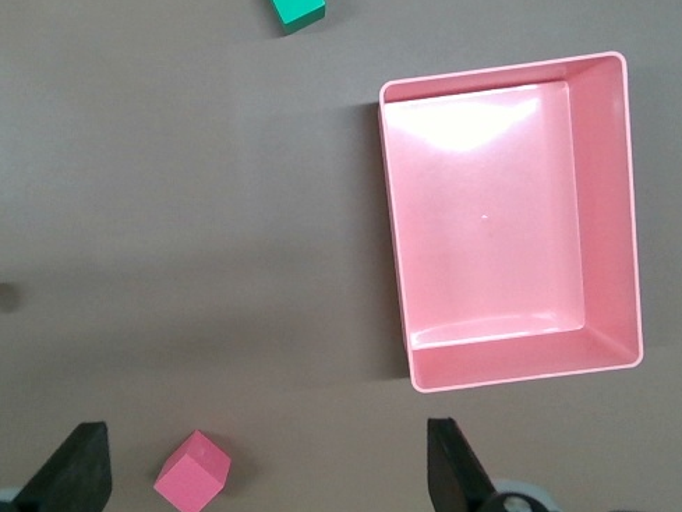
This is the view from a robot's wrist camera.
the surface at 440,475 to the surface at 39,374 dist (cm) = 66.5
the surface at 145,433 z-depth (cm) = 67.9
the surface at 327,98 camera range (cm) = 61.9
distance camera to the surface at 561,264 (cm) = 66.3
the surface at 87,154 distance from viewpoint (cm) = 61.5
